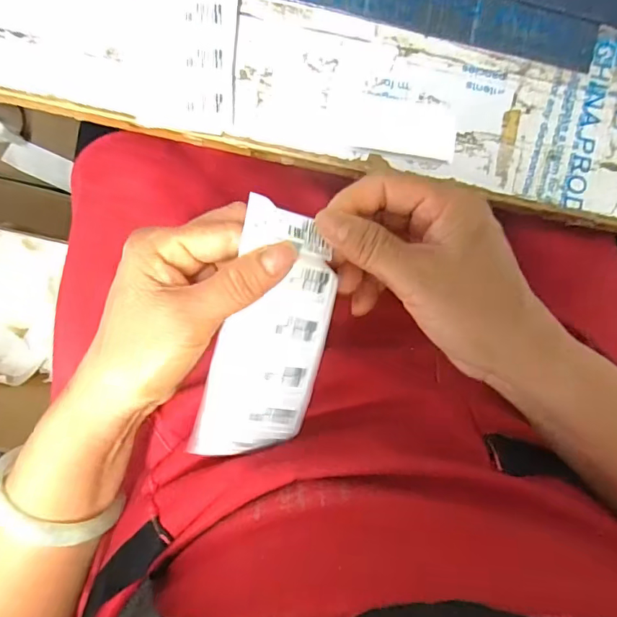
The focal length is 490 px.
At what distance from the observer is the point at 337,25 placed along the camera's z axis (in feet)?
1.005

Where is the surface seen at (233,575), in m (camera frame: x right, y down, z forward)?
(-0.035, 0.127, 0.231)

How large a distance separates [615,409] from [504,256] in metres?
0.092

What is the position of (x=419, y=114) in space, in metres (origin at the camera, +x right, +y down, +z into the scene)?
(0.071, -0.124, 0.312)

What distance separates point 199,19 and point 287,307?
183 mm

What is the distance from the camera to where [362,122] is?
30.8 centimetres

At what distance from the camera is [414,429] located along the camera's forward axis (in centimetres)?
27.1

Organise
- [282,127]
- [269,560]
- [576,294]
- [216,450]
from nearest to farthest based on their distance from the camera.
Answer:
[269,560], [216,450], [282,127], [576,294]

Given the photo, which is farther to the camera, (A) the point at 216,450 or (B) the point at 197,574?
(A) the point at 216,450

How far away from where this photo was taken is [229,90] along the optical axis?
0.295 m

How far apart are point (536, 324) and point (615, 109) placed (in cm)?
19.6

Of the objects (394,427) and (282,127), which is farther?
(282,127)

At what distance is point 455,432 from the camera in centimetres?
26.9

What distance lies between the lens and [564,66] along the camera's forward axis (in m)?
0.316

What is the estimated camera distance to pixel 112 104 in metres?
0.296

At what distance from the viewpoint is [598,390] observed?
8.97 inches

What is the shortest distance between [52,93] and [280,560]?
29.9 centimetres

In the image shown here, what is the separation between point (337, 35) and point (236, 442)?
256 mm

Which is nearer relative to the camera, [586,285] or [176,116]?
[176,116]

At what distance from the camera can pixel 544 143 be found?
12.48 inches

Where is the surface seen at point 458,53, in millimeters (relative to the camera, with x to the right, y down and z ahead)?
(96, -163, 312)

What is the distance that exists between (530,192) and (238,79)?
0.660 ft

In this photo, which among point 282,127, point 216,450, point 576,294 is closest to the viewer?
point 216,450
